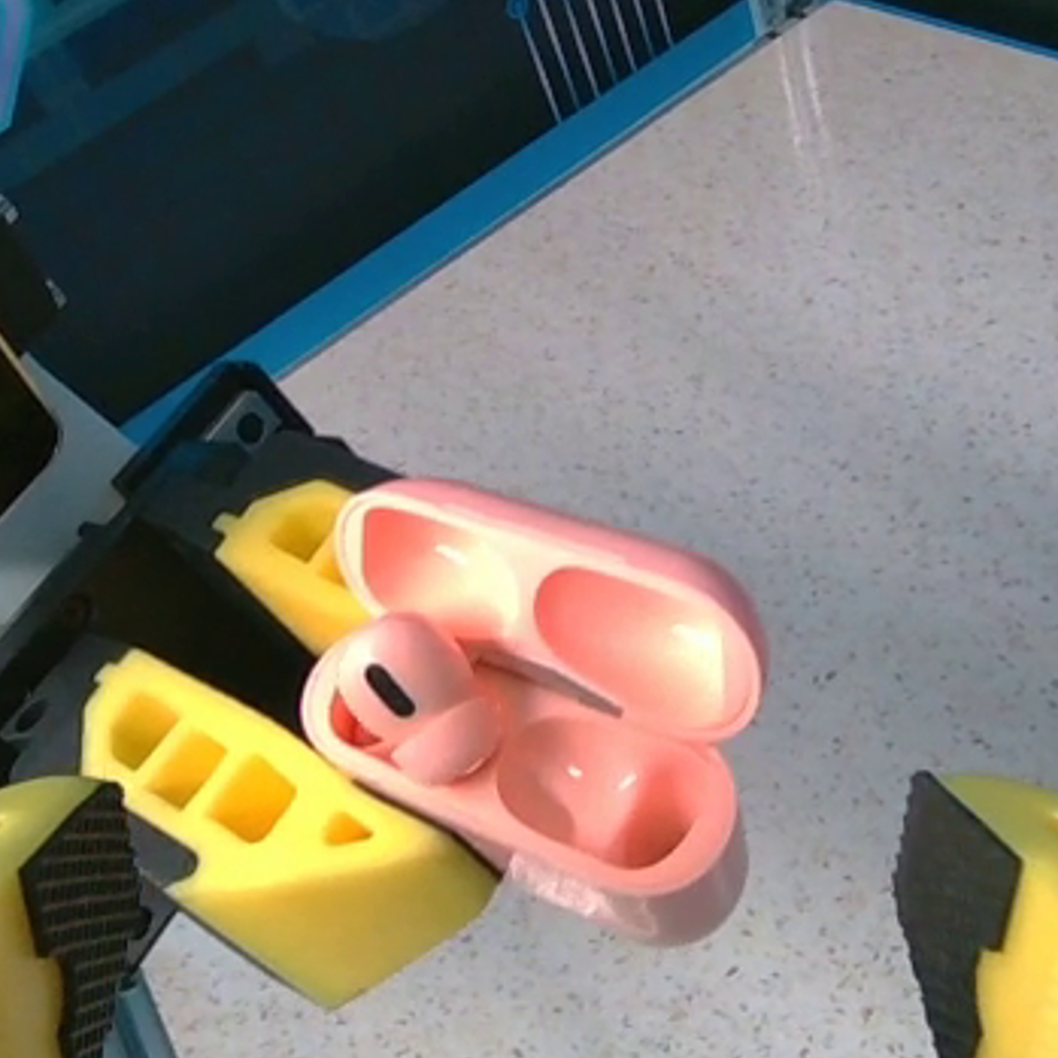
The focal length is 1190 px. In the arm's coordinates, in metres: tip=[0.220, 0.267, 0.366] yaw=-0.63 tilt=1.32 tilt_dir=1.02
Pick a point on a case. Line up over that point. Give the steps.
Case: at (613, 807)
Going straight down, the gripper lands: below the picture
Offset right in the picture ≈ -0.001 m
Offset up in the picture ≈ 0.027 m
Picture right, in the arm's axes = (cos(yaw), sin(yaw)) = (cos(-0.63), sin(-0.63)) = (0.808, -0.589)
Picture up, in the arm's axes = (-sin(yaw), cos(yaw)) = (0.589, 0.808)
Move = offset right × picture right + offset up × picture up = -0.001 × (0.808, -0.589) + 0.027 × (0.589, 0.808) = (0.015, 0.022) m
Goal = tip + move = (0.220, 0.267) + (0.015, 0.022) = (0.235, 0.289) m
Length of the move = √(0.015² + 0.022²) = 0.027 m
Lined up before moving (within 0.02 m)? 0.027 ≥ 0.02, so no
